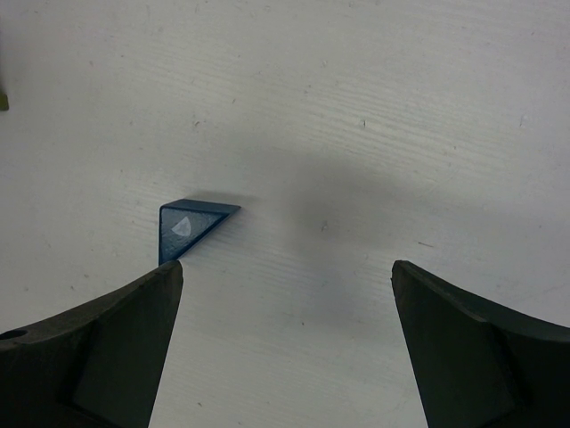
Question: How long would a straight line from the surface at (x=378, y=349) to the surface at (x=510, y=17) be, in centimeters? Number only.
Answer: 20.4

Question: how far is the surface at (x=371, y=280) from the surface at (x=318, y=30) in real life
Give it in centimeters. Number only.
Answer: 14.9

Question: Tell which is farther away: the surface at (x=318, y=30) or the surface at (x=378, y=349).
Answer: surface at (x=378, y=349)

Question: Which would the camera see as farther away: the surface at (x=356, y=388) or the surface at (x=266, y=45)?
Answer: surface at (x=356, y=388)

